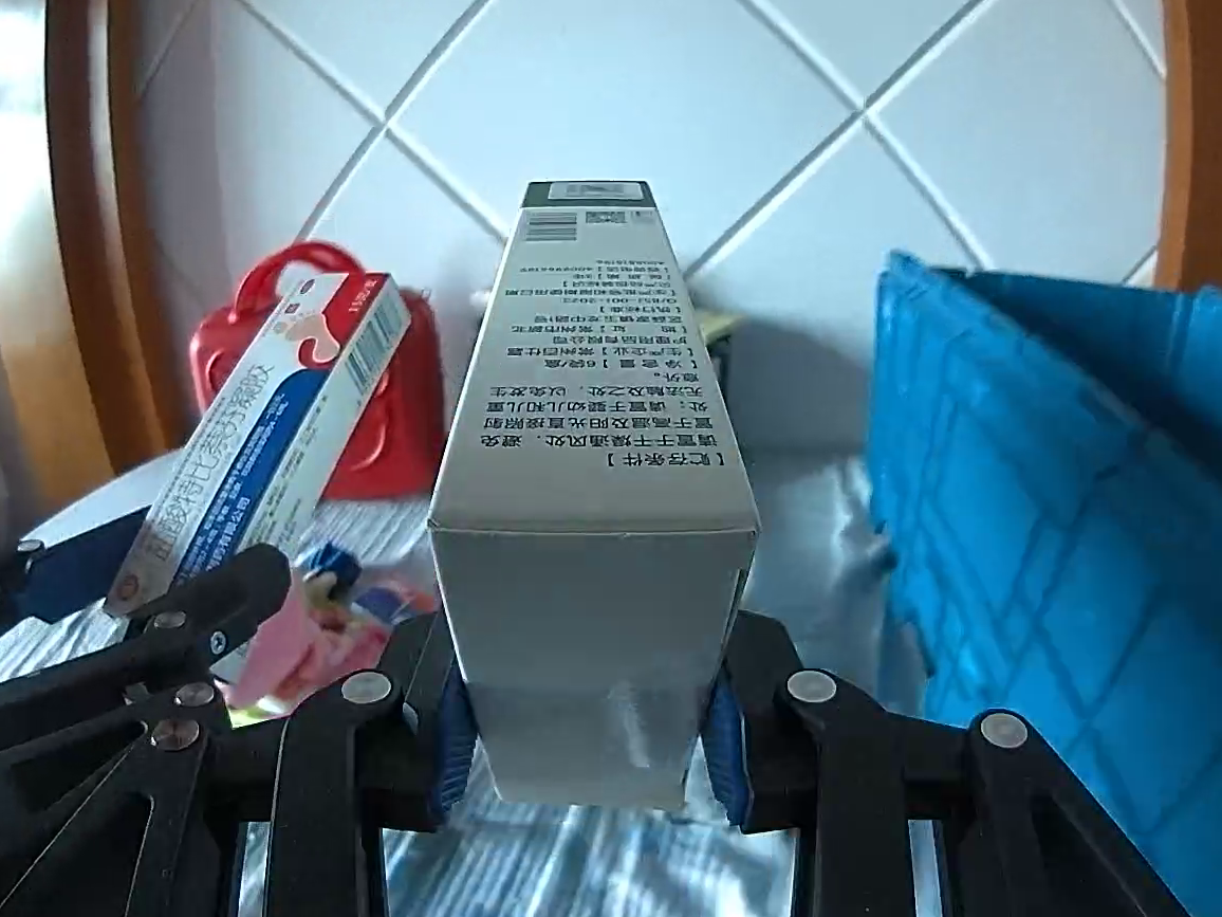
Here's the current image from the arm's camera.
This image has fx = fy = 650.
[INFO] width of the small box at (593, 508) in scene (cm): 3.6
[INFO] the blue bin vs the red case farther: red case
